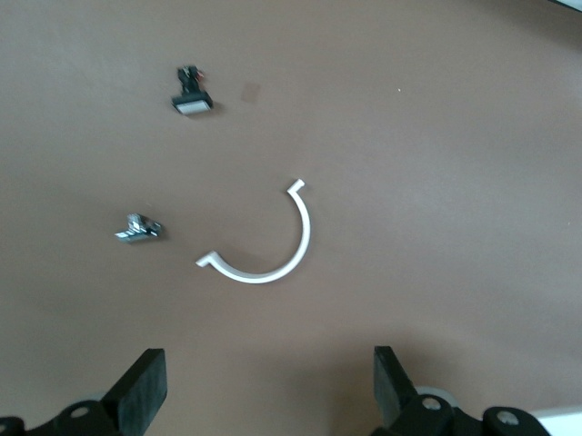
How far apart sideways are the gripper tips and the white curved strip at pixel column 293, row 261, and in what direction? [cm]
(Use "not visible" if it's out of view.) The off-center distance of the white curved strip at pixel column 293, row 261 from the gripper centerline is 0.9 cm to the right.
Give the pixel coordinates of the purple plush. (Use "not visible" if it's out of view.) not visible
